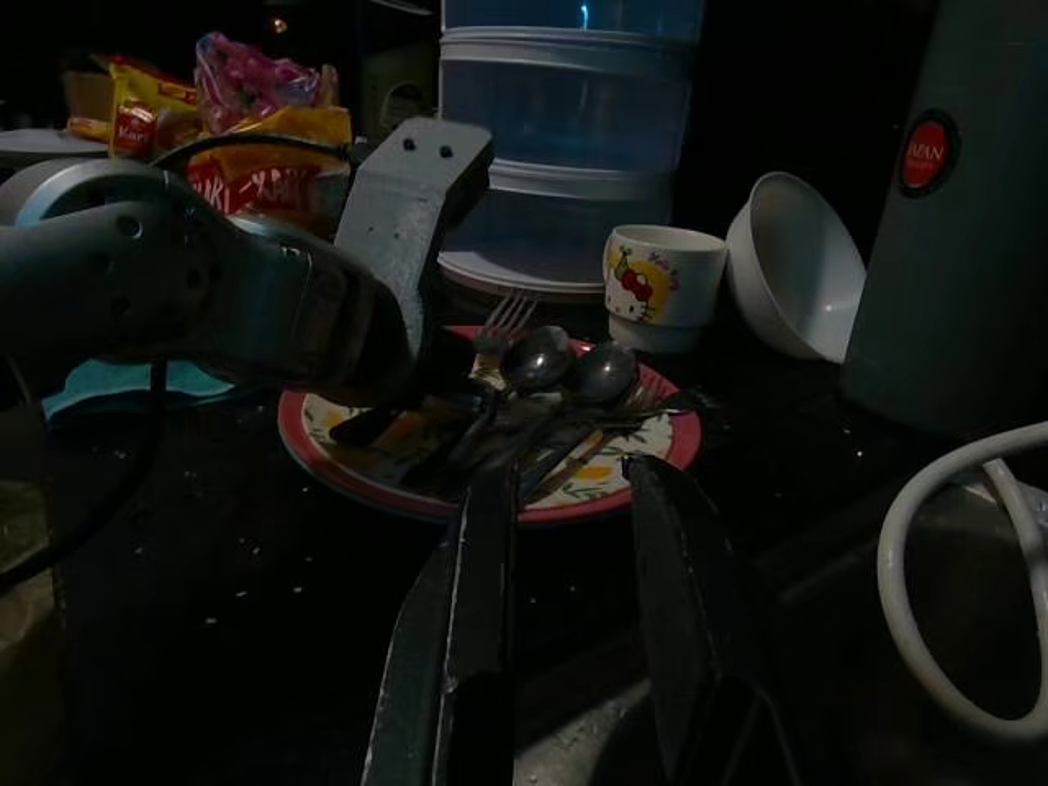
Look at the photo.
- With pixel columns counted from the left edge, is the white bowl seen at (795, 262)'s column minus the centre column negative or positive?
- positive
- Imagine wiping the image blank with a sideways stroke beginning at the right border. Does the white bowl seen at (795, 262) vanish ahead of the centre point?
- yes
